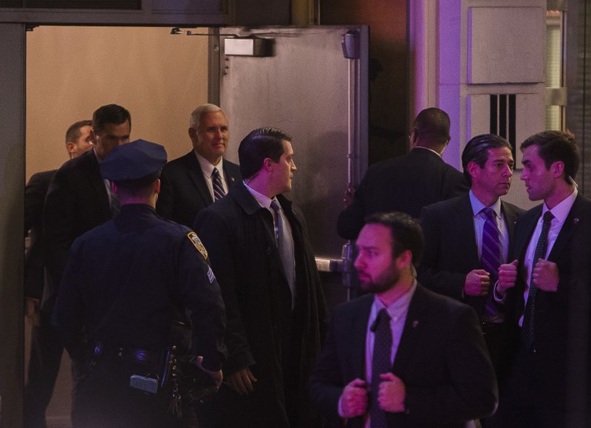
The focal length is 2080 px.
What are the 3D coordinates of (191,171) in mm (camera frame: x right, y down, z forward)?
(-635, -258, 12750)

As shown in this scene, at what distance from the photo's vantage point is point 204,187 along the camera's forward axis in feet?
41.8

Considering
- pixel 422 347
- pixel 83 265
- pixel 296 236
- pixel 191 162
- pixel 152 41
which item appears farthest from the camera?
pixel 152 41

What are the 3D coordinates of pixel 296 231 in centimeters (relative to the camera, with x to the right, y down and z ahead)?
(1, 9, 1043)

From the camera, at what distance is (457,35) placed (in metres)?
13.7

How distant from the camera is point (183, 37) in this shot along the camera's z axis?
1700 centimetres

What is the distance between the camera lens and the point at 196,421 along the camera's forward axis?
944cm

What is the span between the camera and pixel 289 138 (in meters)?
10.3

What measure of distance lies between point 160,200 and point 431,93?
7.78 feet

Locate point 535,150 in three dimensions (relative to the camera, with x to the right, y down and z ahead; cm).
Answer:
(114, -30, 991)

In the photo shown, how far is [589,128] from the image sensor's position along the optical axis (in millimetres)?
13836

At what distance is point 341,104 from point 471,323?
267 inches

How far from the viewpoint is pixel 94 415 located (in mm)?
8562

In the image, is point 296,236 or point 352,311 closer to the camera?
point 352,311

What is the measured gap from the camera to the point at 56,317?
895 centimetres

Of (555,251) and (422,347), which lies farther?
(555,251)

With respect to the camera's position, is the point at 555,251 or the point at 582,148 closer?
the point at 555,251

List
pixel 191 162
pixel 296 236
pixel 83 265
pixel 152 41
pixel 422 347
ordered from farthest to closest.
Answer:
pixel 152 41 → pixel 191 162 → pixel 296 236 → pixel 83 265 → pixel 422 347

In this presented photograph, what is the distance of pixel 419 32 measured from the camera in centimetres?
1413

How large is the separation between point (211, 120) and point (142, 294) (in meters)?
4.66

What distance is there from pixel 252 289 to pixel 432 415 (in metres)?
3.38

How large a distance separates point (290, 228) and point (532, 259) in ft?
4.18

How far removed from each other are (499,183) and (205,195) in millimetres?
2730
